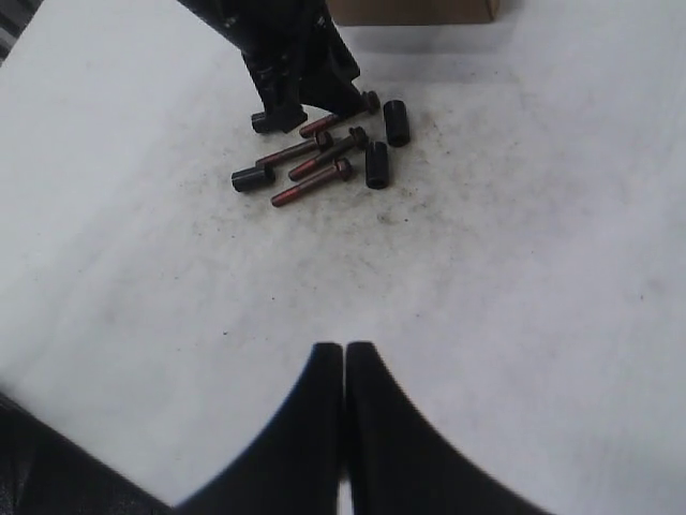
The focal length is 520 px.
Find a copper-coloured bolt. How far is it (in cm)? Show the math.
Position in the image: (341, 168)
Edges: (278, 207), (351, 165)
Span in pixels = sqrt((351 - 278)^2 + (207 - 165)^2) = 84 px
Physical span ≈ 7.3 cm
Depth = focal length * physical span / span in pixels = 520 * 7.3 / 84 = 45.2 cm
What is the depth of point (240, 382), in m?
0.395
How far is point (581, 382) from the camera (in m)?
0.306
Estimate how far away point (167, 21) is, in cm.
61.3
